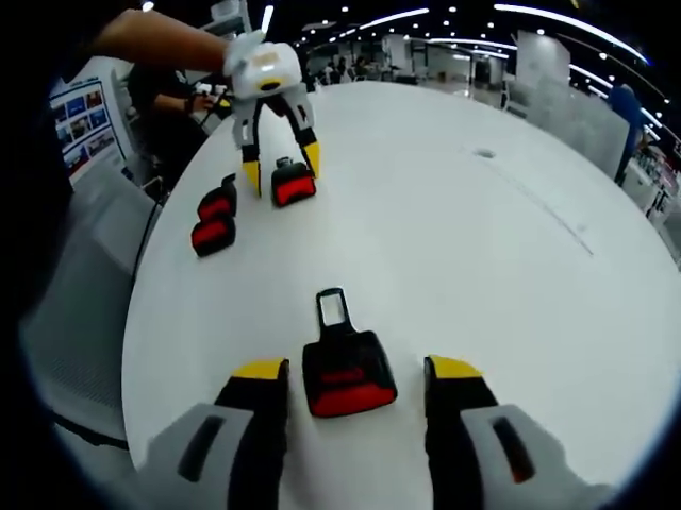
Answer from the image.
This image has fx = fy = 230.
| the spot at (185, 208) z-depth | 31.3 cm |
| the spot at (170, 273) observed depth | 21.4 cm |
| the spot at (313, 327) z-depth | 15.8 cm |
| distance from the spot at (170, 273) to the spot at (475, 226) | 35.5 cm |
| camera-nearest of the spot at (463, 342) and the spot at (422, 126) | the spot at (463, 342) |
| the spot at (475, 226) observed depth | 20.4 cm |
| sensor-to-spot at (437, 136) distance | 37.4 cm |
